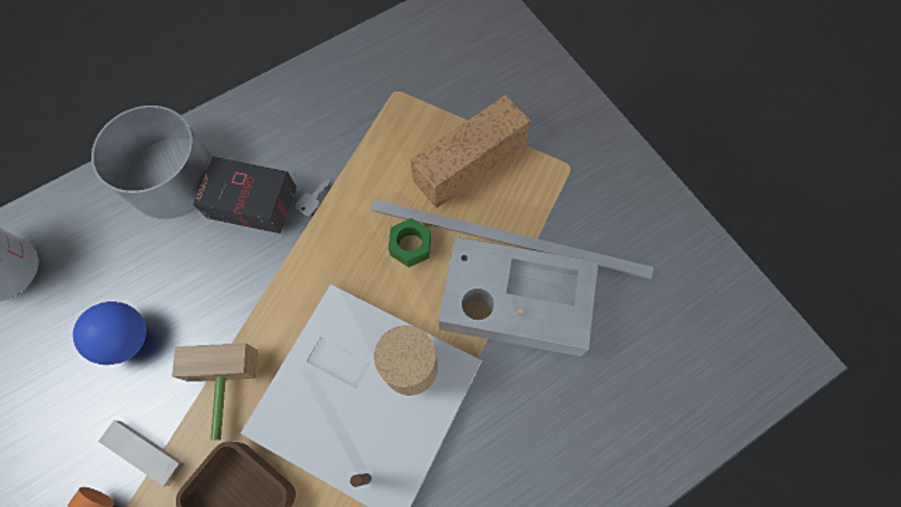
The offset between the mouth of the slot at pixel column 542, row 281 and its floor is 1.4 cm.
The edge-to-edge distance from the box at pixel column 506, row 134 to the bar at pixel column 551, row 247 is 0.8 cm.
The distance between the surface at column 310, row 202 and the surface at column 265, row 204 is 4.9 cm.
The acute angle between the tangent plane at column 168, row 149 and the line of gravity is 90°.
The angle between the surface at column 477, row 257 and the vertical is 90°.
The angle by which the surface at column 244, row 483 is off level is 0°.
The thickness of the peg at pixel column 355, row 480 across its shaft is 0.9 cm.
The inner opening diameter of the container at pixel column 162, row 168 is 9.0 cm.
